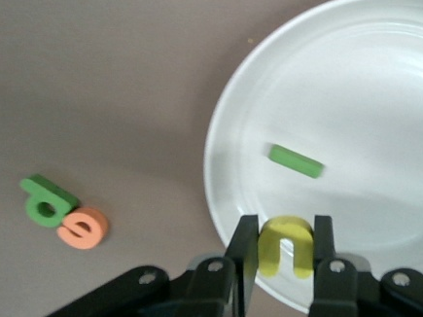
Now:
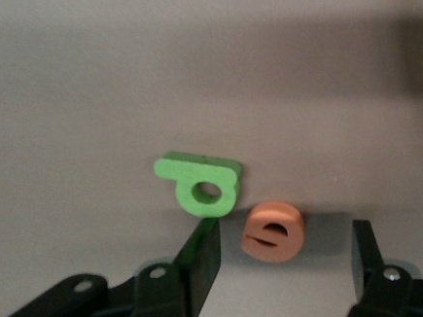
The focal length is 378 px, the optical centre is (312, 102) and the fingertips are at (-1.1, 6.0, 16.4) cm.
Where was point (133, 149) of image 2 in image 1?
[10, 167]
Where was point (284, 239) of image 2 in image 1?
[88, 234]
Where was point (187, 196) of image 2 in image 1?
[33, 206]
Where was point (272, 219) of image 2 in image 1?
[83, 219]
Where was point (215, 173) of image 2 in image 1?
[57, 201]
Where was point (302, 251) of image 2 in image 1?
[98, 245]
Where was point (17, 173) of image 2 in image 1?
out of view
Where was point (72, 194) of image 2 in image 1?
out of view
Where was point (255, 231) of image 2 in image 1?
[69, 224]
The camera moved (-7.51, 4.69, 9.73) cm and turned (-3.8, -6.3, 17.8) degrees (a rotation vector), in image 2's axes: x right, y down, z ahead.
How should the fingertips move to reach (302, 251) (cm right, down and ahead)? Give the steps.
Match in image 1: (98, 245)
Lens distortion: small
Without the rotation = (98, 245) rotated by (3.8, 6.3, -17.8) degrees = (199, 259)
Disparity in x = 199 - 302 = -103 px
Pixels from centre = 199 - 312 = -113 px
Depth = (focal length · move right - pixels from centre · move ahead) / disparity = (378 · (-7.51) - (-113) · 9.73) / (-103) = (-2838.78 - (-1099.49)) / (-103) = -1739.29 / (-103) = 16.9 cm
Right of the camera = (x - centre x) · depth / focal length = (302 - 312) · 16.9 / 378 = -0.4 cm
Down from the camera = (y - centre y) · depth / focal length = (251 - 102) · 16.9 / 378 = 6.7 cm
From the fingertips = (right, down, depth) - fingertips = (-0.4, 6.7, 16.9) - (-1.1, 6.0, 16.4) = (0.7, 0.7, 0.5) cm
Between the fingers? yes
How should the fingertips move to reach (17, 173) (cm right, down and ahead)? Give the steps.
Match in image 1: out of view, so can't triangulate
Depth by eye ≈ 15.5 cm
Right of the camera ≈ -12.3 cm
Down from the camera ≈ 2.9 cm
From the fingertips = (right, down, depth) - fingertips = (-12.3, 2.9, 15.5) - (-1.1, 6.0, 16.4) = (-11.2, -3.1, -0.9) cm
Between the fingers? no
